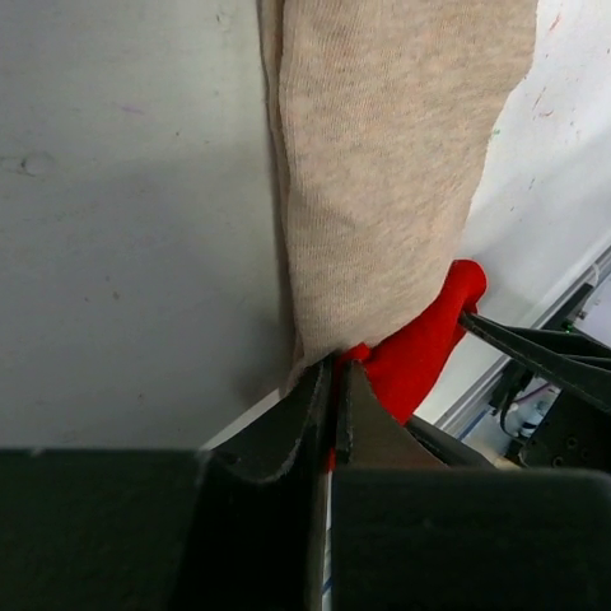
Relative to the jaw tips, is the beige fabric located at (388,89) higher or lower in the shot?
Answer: higher
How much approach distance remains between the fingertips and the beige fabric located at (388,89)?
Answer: about 2.3 centimeters
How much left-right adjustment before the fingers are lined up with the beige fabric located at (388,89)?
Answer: right by 1.2 centimeters
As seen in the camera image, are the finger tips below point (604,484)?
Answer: no
